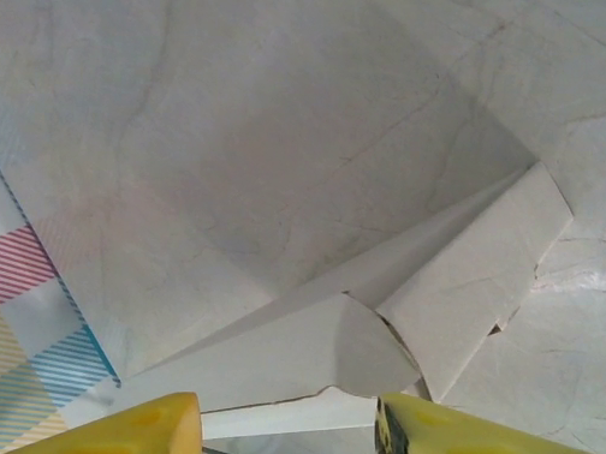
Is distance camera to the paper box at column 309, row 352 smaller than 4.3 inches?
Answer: No
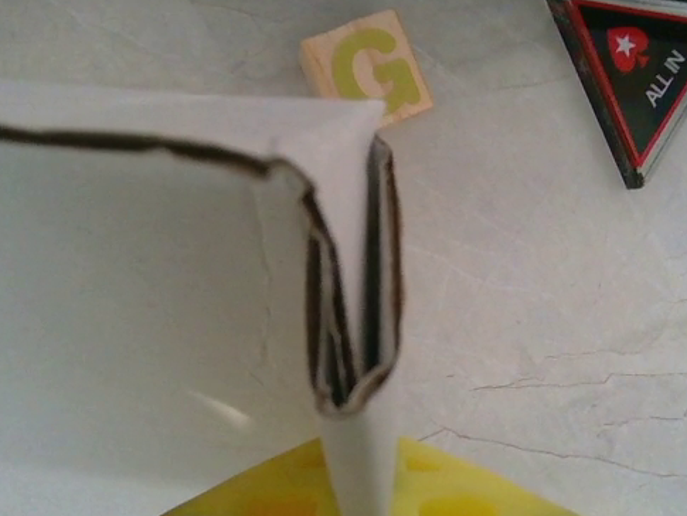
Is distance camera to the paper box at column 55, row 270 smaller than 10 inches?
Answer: Yes
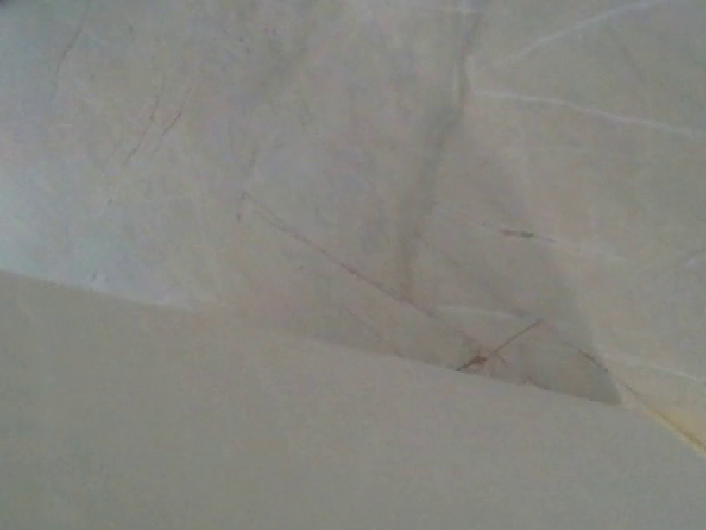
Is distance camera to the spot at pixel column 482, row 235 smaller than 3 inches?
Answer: No
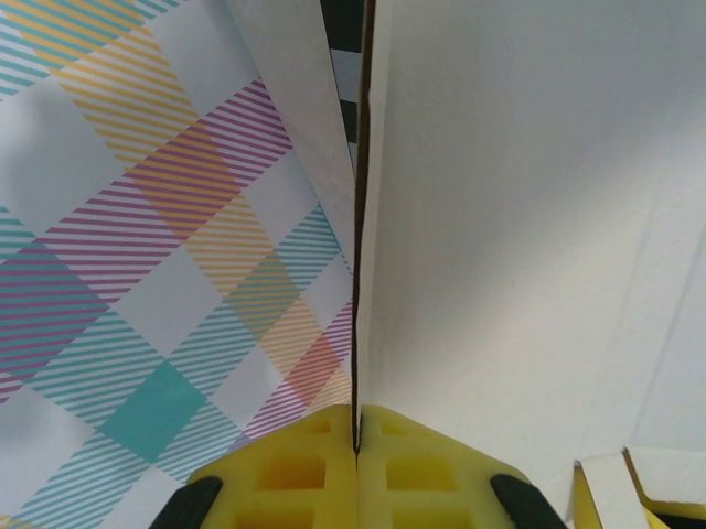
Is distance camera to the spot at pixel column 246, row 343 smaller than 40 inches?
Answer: Yes
